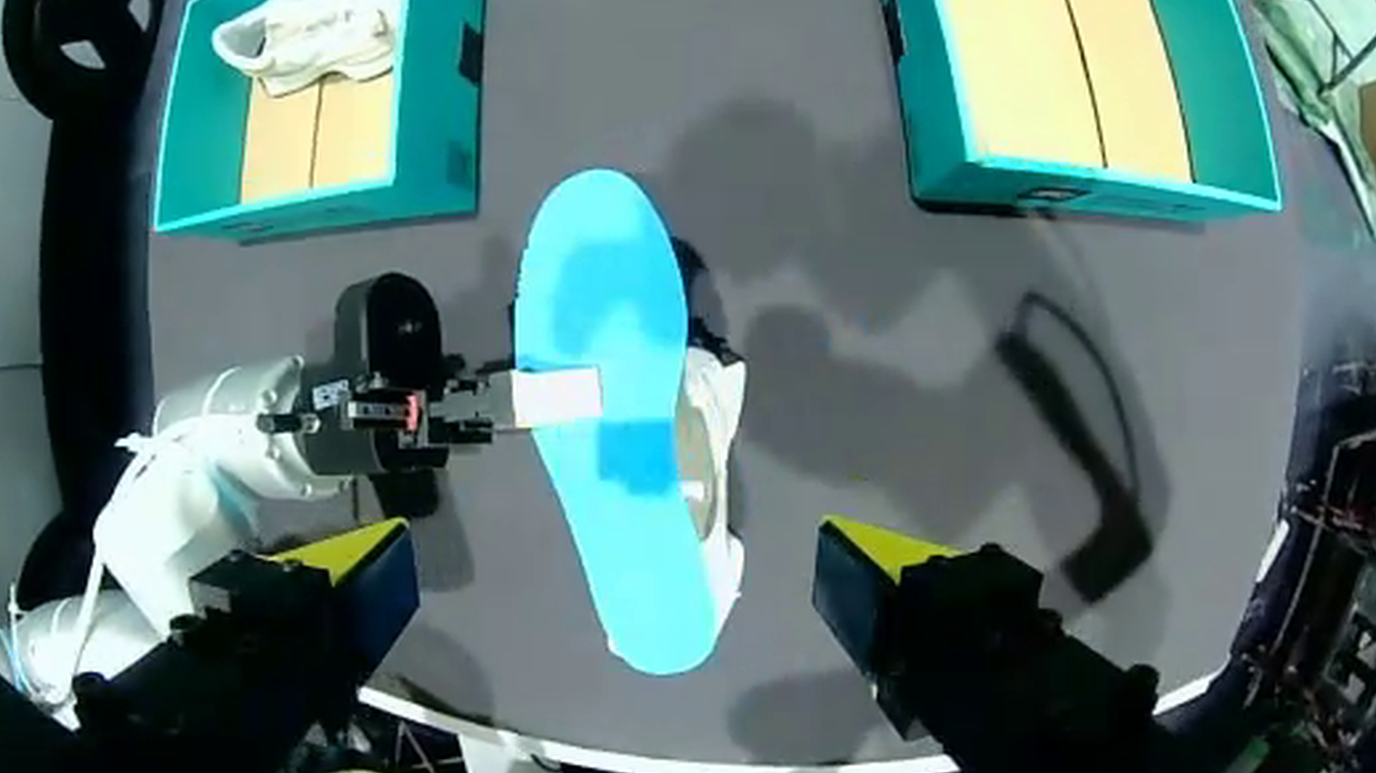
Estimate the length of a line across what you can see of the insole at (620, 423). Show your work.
Physical size ≈ 6.8 cm
Opposite edges: (534, 431), (674, 418)
Apparent size = √((674 − 534)² + (431 − 418)²) = 141 px
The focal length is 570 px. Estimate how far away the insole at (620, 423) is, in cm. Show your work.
Depth = focal length × physical size ÷ apparent size = 570 × 6.8 ÷ 141 = 27.5 cm
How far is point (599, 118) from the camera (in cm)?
49.0
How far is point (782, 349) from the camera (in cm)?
46.2
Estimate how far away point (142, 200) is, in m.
1.75
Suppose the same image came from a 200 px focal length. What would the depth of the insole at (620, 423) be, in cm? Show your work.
Depth = focal length × physical size ÷ apparent size = 200 × 6.8 ÷ 141 = 9.6 cm
